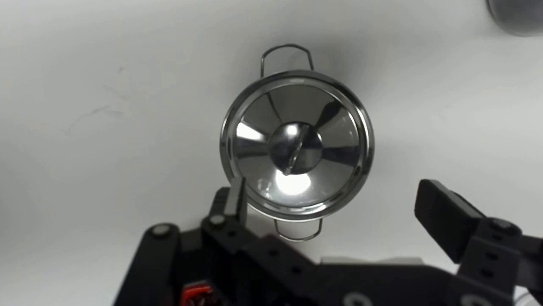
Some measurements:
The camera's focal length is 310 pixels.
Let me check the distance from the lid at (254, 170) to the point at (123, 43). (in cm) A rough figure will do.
Best guess: 17 centimeters.
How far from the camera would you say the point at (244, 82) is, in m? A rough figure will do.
The depth is 0.27 meters.
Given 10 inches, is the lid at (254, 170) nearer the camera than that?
yes
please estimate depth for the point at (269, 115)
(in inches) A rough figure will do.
Roughly 8 inches.
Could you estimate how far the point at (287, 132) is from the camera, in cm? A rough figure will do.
Close to 20 centimeters.
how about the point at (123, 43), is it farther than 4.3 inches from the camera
yes
